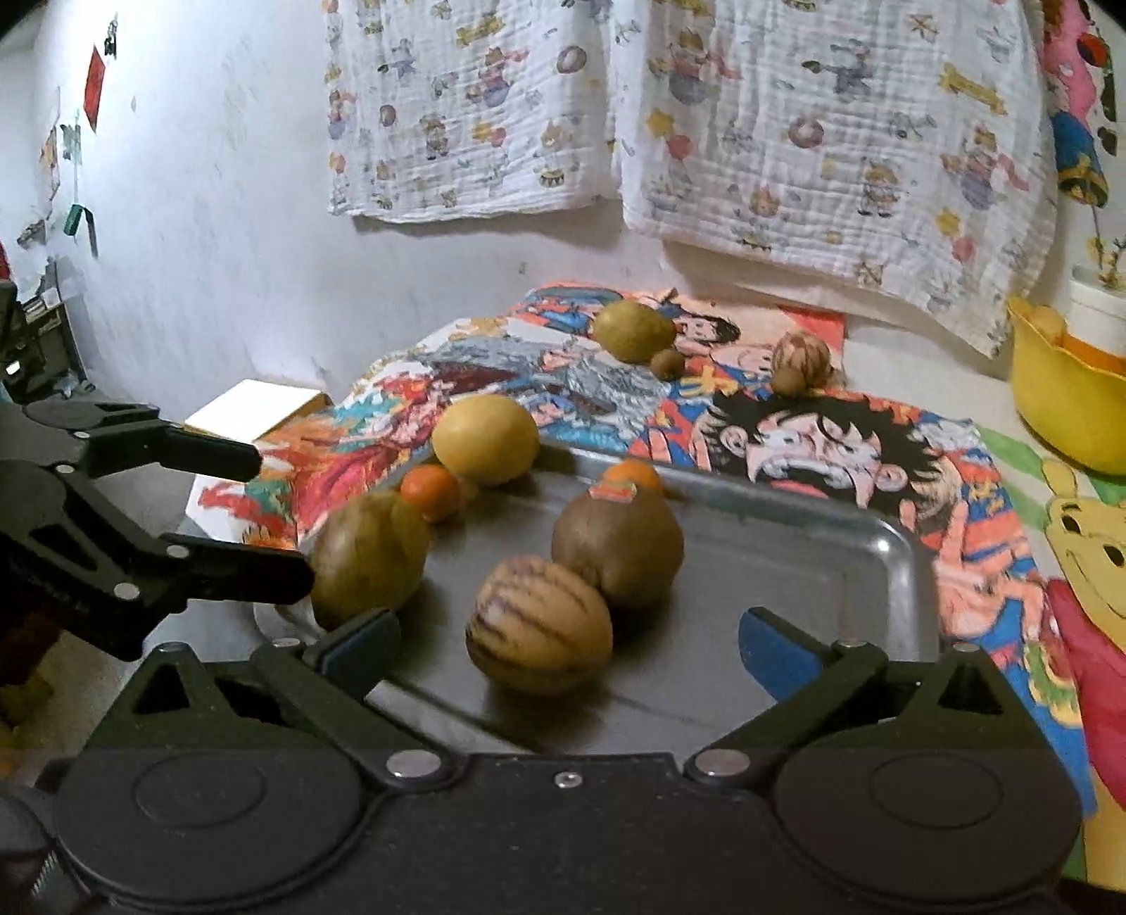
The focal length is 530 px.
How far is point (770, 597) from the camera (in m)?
0.233
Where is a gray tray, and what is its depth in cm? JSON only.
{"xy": [838, 570], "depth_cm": 24.2}
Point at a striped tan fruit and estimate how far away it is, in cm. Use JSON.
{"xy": [537, 633], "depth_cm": 16.8}
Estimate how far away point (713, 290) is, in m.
0.557
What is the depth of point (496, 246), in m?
0.661
